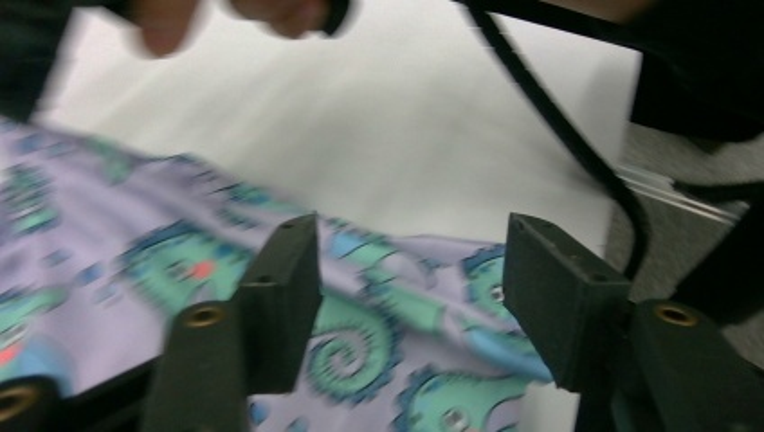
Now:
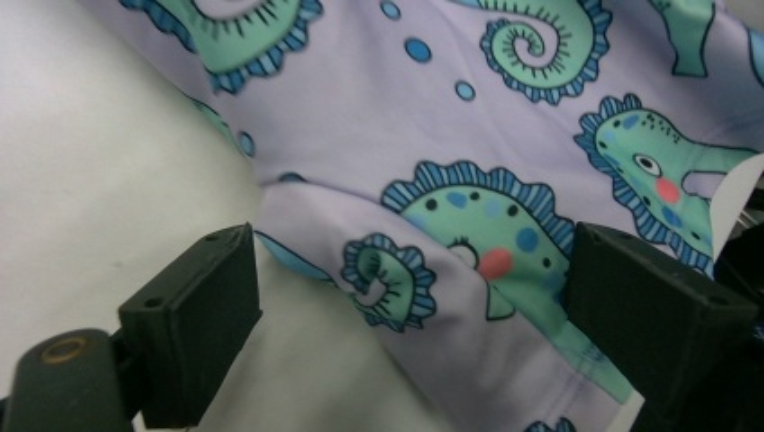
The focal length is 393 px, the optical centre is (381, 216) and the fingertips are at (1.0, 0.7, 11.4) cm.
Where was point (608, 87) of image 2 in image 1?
[411, 364]
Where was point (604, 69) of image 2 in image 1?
[405, 350]
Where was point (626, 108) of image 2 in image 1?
[430, 375]
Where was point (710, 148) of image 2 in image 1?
[504, 379]
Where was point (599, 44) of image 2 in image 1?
[397, 332]
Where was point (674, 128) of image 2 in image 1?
[473, 373]
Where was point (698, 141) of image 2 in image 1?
[494, 376]
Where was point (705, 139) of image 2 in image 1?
[498, 372]
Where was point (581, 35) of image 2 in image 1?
[380, 330]
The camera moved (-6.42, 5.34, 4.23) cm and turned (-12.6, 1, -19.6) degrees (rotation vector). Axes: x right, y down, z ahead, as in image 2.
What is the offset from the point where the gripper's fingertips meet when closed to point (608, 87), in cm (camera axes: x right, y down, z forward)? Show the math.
Same point in image 1: (411, 364)
Lens distortion: small
With the camera's turn undone = (411, 364) rotated by (12.6, -1, 19.6) degrees = (368, 273)
Shift in x = 368 - 608 = -240 px
Pixels from centre = 368 - 381 = -13 px
Depth = (focal length * move right - pixels from centre * move ahead) / shift = (393 * (-6.42) - (-13) * 4.23) / (-240) = (-2523.06 - (-54.99)) / (-240) = -2468.07 / (-240) = 10.3 cm
Right of the camera = (x - centre x) * depth / focal length = (608 - 381) * 10.3 / 393 = 5.9 cm
Down from the camera = (y - centre y) * depth / focal length = (87 - 216) * 10.3 / 393 = -3.4 cm
From the fingertips = (right, down, depth) - fingertips = (5.9, -3.4, 10.3) - (1.0, 0.7, 11.4) = (4.9, -4.1, -1.1) cm
Would the fingertips close on that exact spot? no
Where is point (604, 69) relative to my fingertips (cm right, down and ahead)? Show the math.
Same point in image 1: (405, 350)
Lens distortion: small
With the camera's turn undone = (405, 350) rotated by (12.6, -1, 19.6) degrees = (367, 260)
Shift in x = 367 - 604 = -237 px
Pixels from centre = 367 - 381 = -14 px
Depth = (focal length * move right - pixels from centre * move ahead) / shift = (393 * (-6.42) - (-14) * 4.23) / (-237) = (-2523.06 - (-59.22)) / (-237) = -2463.84 / (-237) = 10.4 cm
Right of the camera = (x - centre x) * depth / focal length = (604 - 381) * 10.4 / 393 = 5.9 cm
Down from the camera = (y - centre y) * depth / focal length = (69 - 216) * 10.4 / 393 = -3.9 cm
From the fingertips = (right, down, depth) - fingertips = (5.9, -3.9, 10.4) - (1.0, 0.7, 11.4) = (4.9, -4.6, -1.0) cm
Would the fingertips close on that exact spot? no
